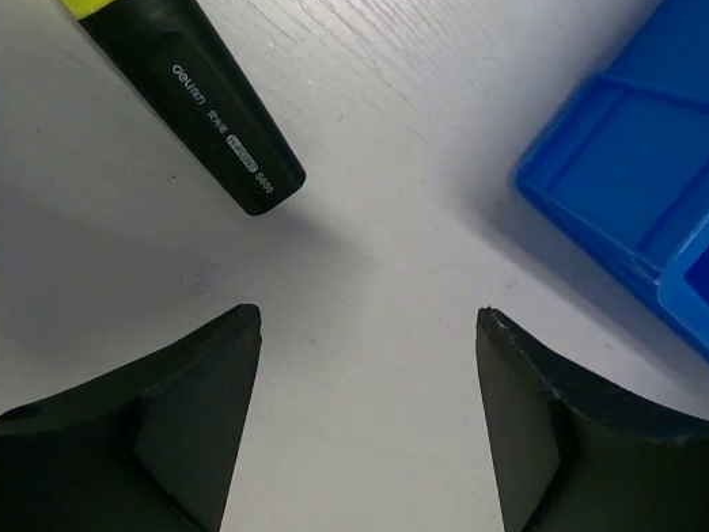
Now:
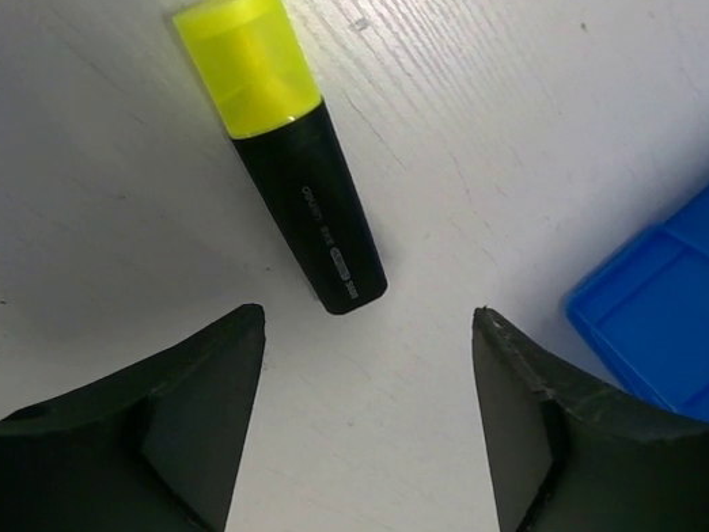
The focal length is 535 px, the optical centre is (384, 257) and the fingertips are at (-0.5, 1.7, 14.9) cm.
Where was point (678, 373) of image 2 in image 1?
[630, 215]
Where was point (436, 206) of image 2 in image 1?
[341, 82]
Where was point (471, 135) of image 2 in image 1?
out of view
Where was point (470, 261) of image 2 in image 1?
[396, 141]
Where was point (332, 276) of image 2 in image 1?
[236, 169]
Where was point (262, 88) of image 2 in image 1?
out of view
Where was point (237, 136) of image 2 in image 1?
[81, 14]
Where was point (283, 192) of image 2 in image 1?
[151, 74]
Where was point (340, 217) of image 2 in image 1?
[229, 101]
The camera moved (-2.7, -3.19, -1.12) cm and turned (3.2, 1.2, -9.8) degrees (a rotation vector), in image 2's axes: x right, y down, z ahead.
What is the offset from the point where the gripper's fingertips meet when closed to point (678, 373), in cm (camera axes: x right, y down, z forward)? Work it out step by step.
Same point in image 1: (630, 215)
Lens distortion: small
Without the rotation = (630, 215) rotated by (-3.2, -1.2, 9.8) degrees = (617, 286)
Shift in y = 286 − 373 = -87 px
Pixels from centre = 286 − 257 = 29 px
Depth = (focal length × move down − pixels from centre × move ahead) / shift = (535 × (-3.19) − 29 × (-1.12)) / (-87) = (-1706.65 − (-32.48)) / (-87) = -1674.17 / (-87) = 19.2 cm
Right of the camera = (x − centre x) × depth / focal length = (678 − 384) × 19.2 / 535 = 10.6 cm
Down from the camera = (y − centre y) × depth / focal length = (373 − 257) × 19.2 / 535 = 4.2 cm
Offset = (right, down, depth) − fingertips = (10.6, 4.2, 19.2) − (-0.5, 1.7, 14.9) = (11.1, 2.5, 4.3) cm
Between the fingers? no
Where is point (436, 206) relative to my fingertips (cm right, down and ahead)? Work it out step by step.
Same point in image 1: (341, 82)
Lens distortion: small
Without the rotation = (341, 82) rotated by (-3.2, -1.2, 9.8) degrees = (358, 109)
Shift in y = 109 − 206 = -97 px
Pixels from centre = 109 − 257 = -148 px
Depth = (focal length × move down − pixels from centre × move ahead) / shift = (535 × (-3.19) − (-148) × (-1.12)) / (-97) = (-1706.65 − 165.76) / (-97) = -1872.41 / (-97) = 19.3 cm
Right of the camera = (x − centre x) × depth / focal length = (436 − 384) × 19.3 / 535 = 1.9 cm
Down from the camera = (y − centre y) × depth / focal length = (206 − 257) × 19.3 / 535 = -1.8 cm
Offset = (right, down, depth) − fingertips = (1.9, -1.8, 19.3) − (-0.5, 1.7, 14.9) = (2.4, -3.5, 4.4) cm
Between the fingers? no
